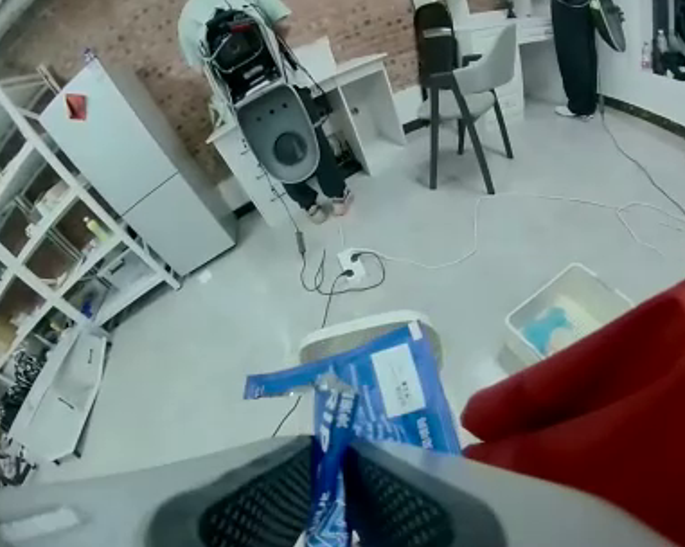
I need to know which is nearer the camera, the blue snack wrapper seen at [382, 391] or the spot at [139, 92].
Should be the blue snack wrapper seen at [382, 391].
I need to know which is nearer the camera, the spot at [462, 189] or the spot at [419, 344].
Should be the spot at [419, 344].
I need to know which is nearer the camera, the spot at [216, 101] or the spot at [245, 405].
Should be the spot at [245, 405].
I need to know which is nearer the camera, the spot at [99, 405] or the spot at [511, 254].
Should be the spot at [511, 254].
